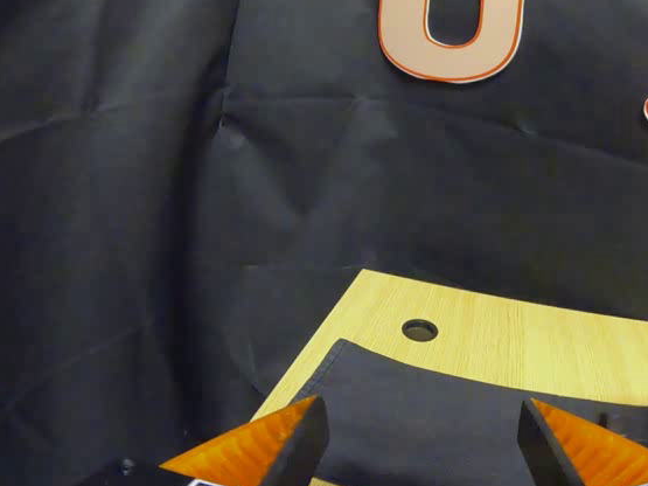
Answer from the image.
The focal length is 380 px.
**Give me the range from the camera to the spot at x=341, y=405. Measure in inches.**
15.4 inches.

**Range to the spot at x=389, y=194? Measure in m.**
0.629 metres.

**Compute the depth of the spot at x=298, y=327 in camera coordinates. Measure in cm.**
82.7 centimetres.

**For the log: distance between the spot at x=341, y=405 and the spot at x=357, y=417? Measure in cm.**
2.6 centimetres.

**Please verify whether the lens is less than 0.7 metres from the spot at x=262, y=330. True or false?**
False.

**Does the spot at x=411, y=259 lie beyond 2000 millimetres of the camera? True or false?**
False.

